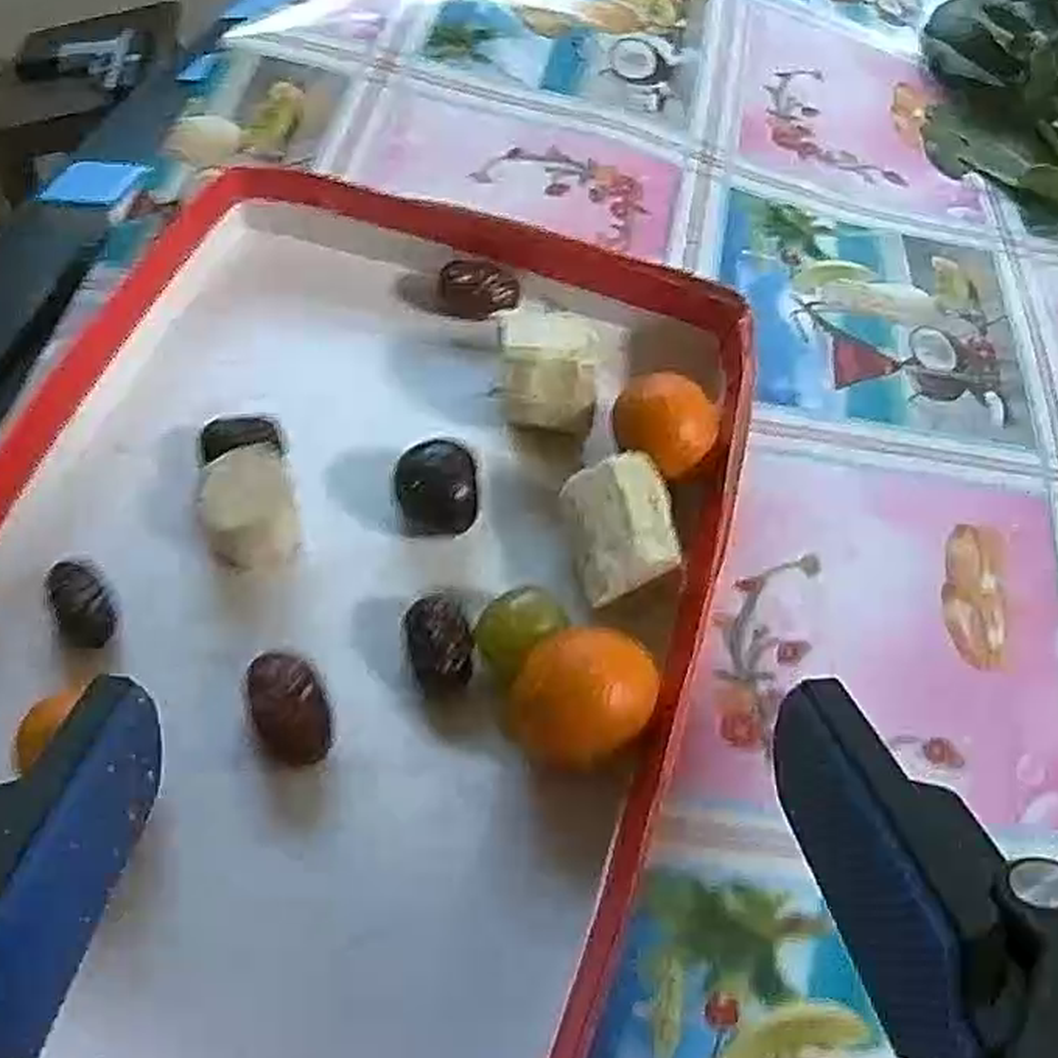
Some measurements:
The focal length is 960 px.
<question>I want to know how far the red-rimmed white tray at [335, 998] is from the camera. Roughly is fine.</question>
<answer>18 cm</answer>
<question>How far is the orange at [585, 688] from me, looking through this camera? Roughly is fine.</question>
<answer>20 cm</answer>
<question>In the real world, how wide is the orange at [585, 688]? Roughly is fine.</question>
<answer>3 cm</answer>
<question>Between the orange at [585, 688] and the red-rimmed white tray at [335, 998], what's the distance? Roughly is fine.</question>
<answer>9 cm</answer>
